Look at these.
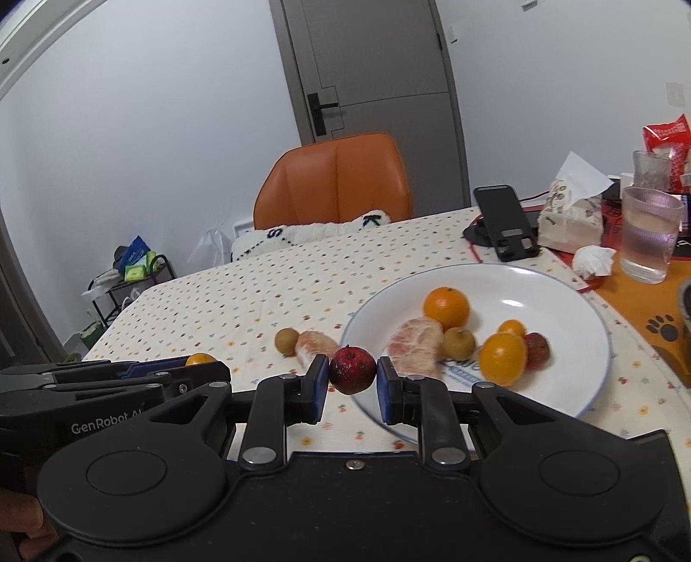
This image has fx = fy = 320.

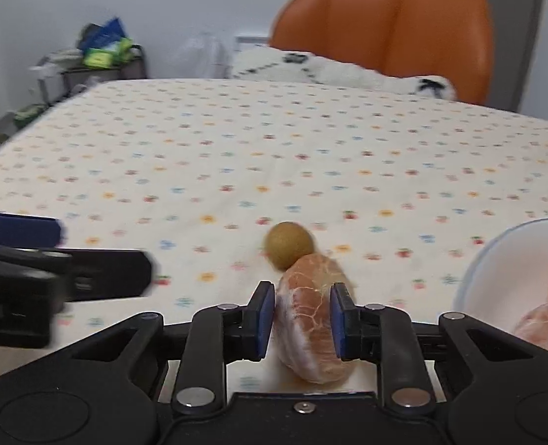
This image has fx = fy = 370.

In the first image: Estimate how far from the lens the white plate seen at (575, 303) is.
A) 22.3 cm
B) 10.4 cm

A

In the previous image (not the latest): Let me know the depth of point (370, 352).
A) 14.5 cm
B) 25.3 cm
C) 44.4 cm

B

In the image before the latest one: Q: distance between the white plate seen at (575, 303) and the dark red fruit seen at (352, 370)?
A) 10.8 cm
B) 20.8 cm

B

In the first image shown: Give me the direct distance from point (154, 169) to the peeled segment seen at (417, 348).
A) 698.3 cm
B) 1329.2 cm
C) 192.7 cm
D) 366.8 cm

C

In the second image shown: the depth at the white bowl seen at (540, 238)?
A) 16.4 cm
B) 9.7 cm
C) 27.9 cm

A

